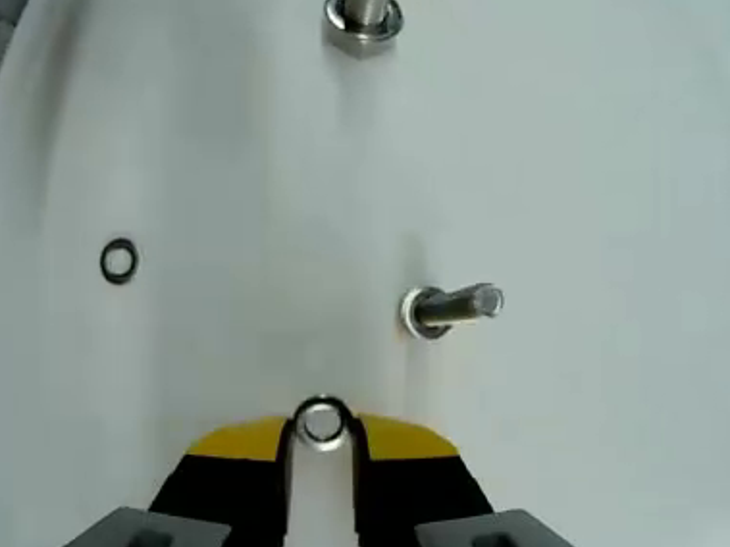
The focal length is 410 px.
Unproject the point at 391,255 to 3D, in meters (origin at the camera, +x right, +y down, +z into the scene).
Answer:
(0.011, -0.007, 0.160)

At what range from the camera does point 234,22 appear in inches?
6.62

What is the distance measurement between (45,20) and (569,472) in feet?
1.237

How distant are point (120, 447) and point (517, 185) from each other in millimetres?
203

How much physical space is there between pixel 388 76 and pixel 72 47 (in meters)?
0.173

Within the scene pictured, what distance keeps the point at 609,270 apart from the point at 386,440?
0.144 meters

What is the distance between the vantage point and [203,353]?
14.4 centimetres

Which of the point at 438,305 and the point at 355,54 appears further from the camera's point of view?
the point at 355,54

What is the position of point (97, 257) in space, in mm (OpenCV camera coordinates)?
(-110, -5, 143)

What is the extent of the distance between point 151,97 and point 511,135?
0.169 metres

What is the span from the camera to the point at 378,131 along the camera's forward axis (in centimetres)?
16.8

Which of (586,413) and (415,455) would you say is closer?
(415,455)

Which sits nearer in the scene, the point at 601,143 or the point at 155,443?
the point at 155,443

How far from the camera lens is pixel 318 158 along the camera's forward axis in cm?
16.2

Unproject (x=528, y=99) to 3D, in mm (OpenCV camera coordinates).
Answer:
(86, -85, 183)

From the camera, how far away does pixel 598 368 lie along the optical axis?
0.166 meters

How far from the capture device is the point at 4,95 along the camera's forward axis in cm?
14.5

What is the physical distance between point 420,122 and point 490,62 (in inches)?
2.30

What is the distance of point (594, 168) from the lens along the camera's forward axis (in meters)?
0.182

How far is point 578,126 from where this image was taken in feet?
0.608

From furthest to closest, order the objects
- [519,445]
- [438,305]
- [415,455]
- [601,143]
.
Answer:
[601,143] > [519,445] > [438,305] > [415,455]

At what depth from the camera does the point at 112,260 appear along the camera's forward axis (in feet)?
0.471

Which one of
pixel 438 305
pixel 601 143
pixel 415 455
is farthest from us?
pixel 601 143
